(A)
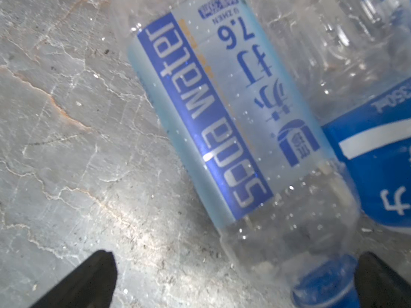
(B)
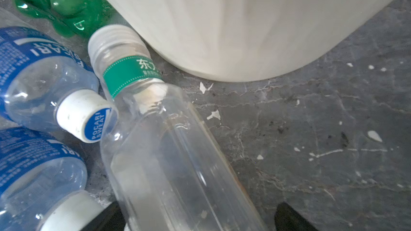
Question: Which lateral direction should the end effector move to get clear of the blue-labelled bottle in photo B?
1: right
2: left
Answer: 1

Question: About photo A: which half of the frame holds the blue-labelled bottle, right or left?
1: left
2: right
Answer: 2

